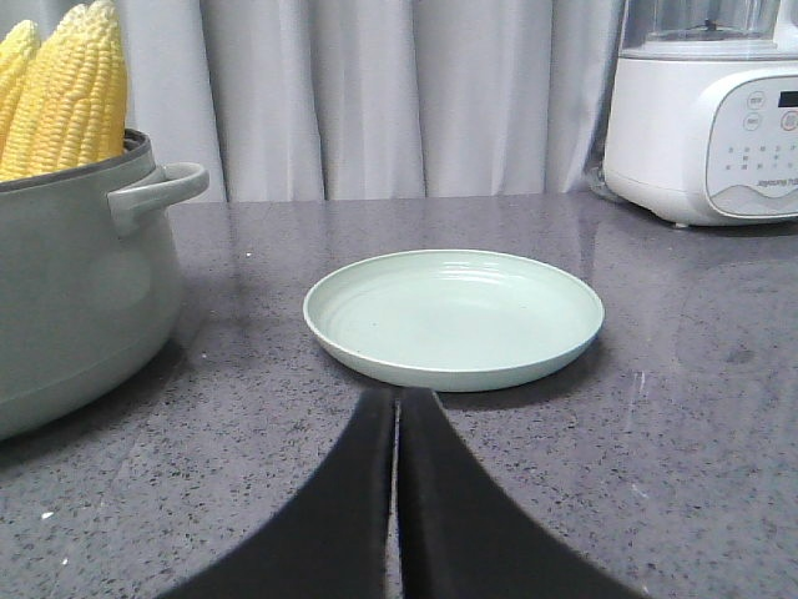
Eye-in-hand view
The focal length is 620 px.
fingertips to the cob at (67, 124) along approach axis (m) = 0.269
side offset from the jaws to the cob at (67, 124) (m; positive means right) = -0.187
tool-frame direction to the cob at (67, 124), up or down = up
